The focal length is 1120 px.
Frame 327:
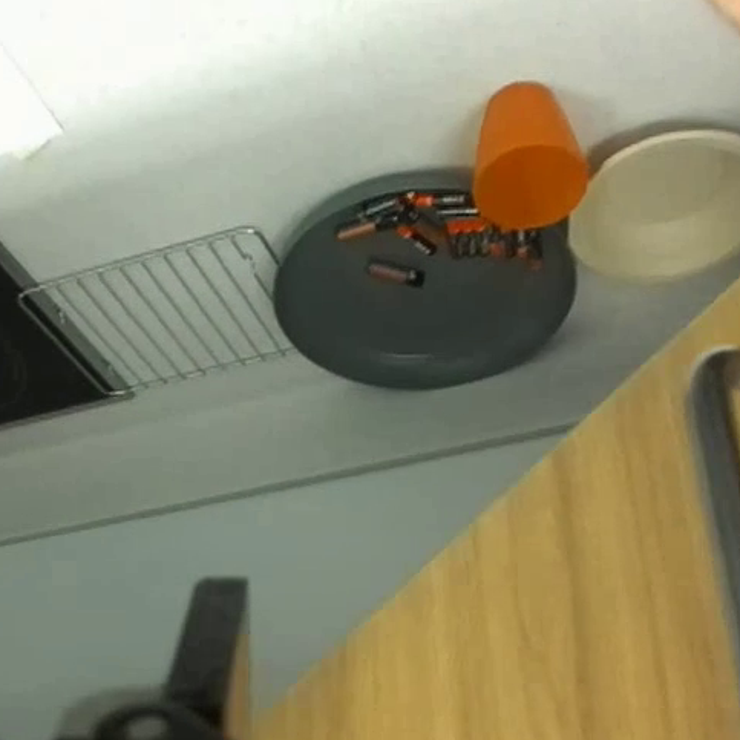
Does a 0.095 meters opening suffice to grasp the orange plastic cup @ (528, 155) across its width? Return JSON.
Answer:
{"estimate": true}
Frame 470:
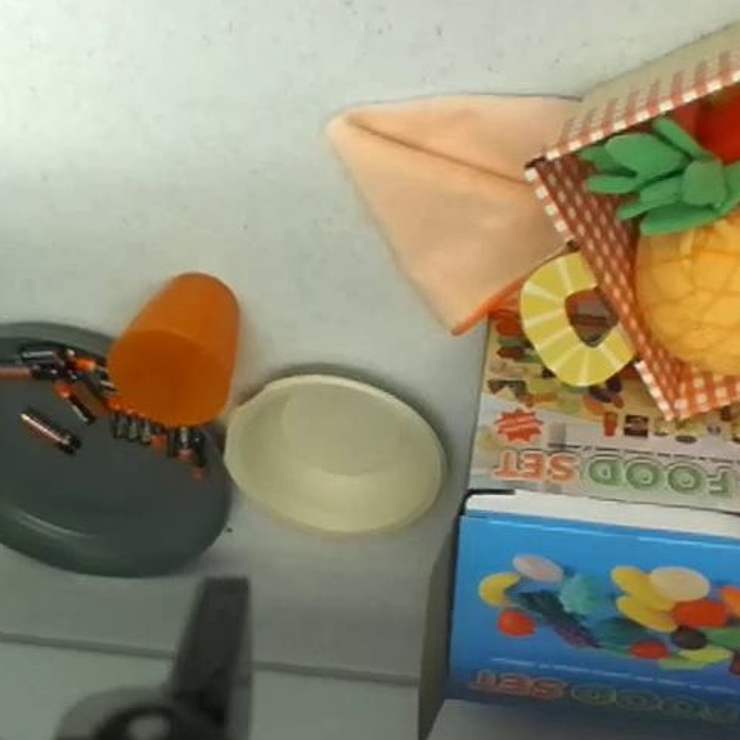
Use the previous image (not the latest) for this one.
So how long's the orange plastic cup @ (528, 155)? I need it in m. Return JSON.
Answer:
{"estimate_m": 0.102}
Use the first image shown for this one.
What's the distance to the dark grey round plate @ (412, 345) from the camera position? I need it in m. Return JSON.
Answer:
{"estimate_m": 1.009}
